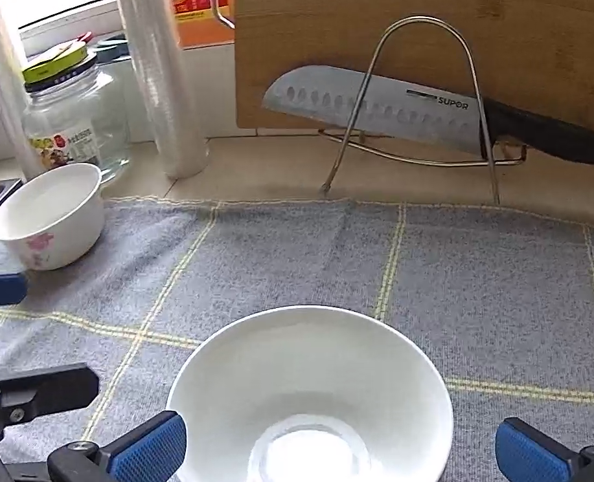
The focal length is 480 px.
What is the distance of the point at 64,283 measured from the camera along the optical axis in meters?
0.360

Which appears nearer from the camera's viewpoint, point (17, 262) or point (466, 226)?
point (466, 226)

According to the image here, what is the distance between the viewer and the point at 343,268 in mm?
329

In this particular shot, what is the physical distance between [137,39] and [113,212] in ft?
0.528

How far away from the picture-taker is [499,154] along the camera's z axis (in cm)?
34.7

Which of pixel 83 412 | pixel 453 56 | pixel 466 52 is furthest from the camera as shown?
pixel 453 56

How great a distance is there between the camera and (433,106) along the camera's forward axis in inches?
13.42

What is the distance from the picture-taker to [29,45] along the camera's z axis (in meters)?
0.628

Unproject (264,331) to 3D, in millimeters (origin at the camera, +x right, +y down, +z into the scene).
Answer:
(-13, 36, 190)

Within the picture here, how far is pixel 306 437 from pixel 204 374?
0.159ft

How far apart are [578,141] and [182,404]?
0.315 metres

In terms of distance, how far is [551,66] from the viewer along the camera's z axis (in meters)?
0.310

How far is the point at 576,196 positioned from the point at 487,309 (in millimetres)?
168

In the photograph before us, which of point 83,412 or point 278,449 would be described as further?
point 83,412

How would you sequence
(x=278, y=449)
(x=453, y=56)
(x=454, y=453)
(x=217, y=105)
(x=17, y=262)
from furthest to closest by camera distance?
(x=217, y=105) → (x=17, y=262) → (x=453, y=56) → (x=454, y=453) → (x=278, y=449)

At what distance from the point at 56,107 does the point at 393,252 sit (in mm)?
352

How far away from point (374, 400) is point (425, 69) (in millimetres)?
258

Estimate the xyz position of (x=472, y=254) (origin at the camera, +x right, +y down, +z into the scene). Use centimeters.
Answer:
(12.3, 0.8, 32.4)

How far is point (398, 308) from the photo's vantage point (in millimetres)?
295

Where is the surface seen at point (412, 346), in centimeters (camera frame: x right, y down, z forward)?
(4.3, 3.9, 17.2)

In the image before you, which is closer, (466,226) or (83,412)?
(83,412)

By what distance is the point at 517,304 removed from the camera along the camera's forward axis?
0.283 meters

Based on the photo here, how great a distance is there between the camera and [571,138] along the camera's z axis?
0.306 meters
